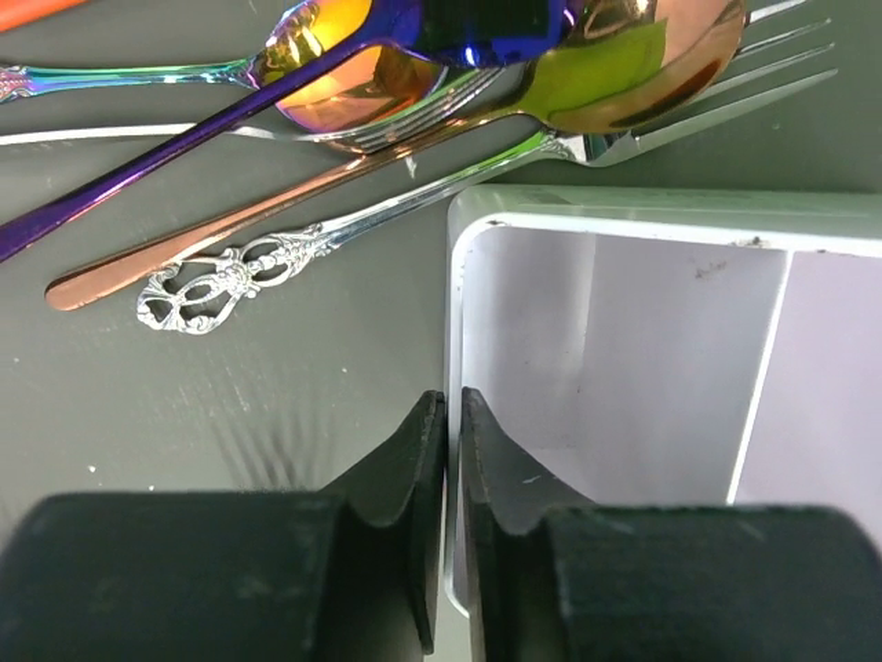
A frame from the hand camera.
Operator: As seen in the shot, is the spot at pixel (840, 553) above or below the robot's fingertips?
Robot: below
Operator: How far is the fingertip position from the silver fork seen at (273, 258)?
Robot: 7.1 centimetres
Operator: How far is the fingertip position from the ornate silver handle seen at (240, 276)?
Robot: 7.8 centimetres
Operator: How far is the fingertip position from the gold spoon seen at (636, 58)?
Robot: 10.4 centimetres
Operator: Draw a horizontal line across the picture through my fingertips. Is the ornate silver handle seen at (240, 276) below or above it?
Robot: above
